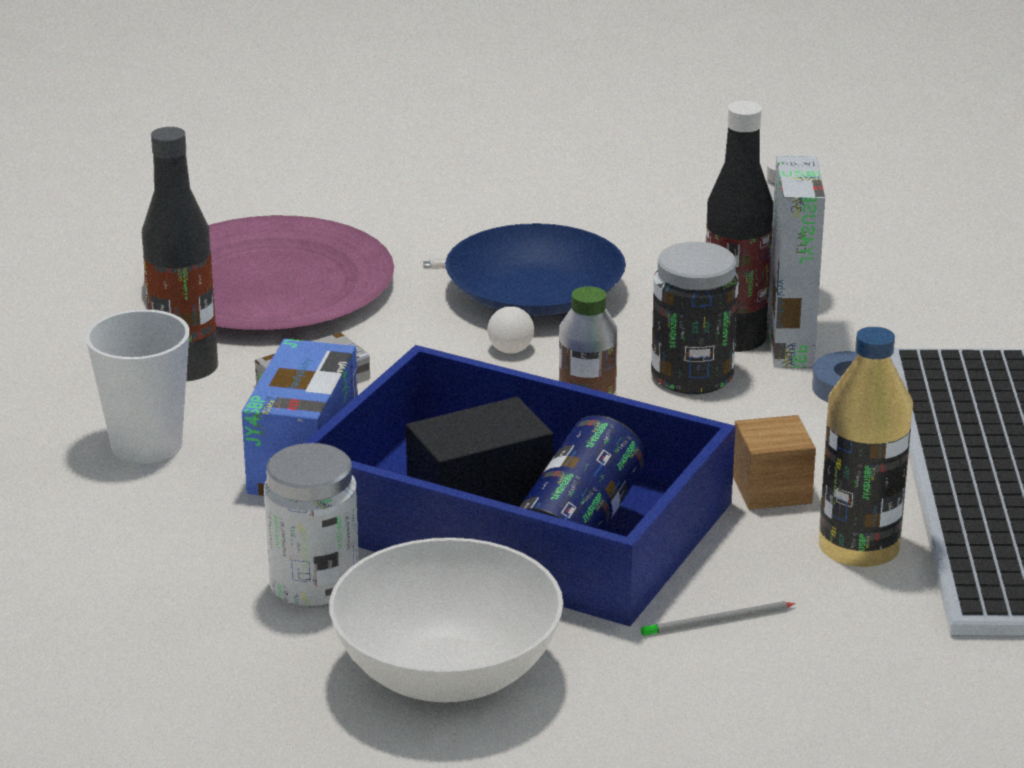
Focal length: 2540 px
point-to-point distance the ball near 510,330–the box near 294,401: 0.28 meters
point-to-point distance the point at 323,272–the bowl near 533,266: 0.20 meters
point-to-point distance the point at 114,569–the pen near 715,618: 0.48 meters
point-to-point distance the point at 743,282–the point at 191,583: 0.60 meters
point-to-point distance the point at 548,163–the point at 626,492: 0.73 meters
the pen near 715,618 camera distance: 1.96 meters
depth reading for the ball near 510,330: 2.31 meters
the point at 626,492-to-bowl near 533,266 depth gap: 0.44 meters
